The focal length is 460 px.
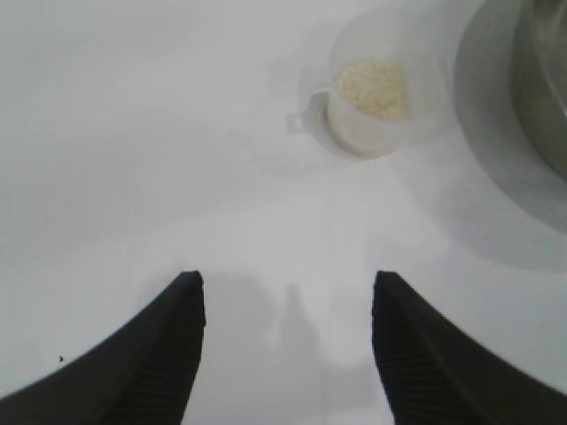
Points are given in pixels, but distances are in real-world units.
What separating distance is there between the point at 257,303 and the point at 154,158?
12.3cm

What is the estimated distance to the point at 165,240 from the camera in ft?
0.961

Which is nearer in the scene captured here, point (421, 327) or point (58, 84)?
point (421, 327)

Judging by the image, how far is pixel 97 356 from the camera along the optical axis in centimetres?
8.0

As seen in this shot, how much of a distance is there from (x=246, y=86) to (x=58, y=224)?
16.3cm

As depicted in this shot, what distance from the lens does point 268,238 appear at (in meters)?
0.297

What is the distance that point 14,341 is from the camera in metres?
0.263

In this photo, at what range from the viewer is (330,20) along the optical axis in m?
0.379

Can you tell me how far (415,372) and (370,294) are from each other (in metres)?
0.199

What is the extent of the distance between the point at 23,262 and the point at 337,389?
0.203 meters

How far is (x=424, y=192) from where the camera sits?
0.317m

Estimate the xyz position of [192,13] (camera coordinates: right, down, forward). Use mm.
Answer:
(-79, -153, 376)

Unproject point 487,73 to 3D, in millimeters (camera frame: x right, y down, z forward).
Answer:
(156, -100, 362)

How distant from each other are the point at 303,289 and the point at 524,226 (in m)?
0.156

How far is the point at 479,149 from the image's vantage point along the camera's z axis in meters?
0.333

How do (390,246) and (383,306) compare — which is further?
(390,246)

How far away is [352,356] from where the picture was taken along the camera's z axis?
0.883ft

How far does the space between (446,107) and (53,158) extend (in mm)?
283

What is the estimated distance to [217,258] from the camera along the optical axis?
0.290 m

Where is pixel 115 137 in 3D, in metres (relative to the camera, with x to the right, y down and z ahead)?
(-0.121, -0.044, 0.322)
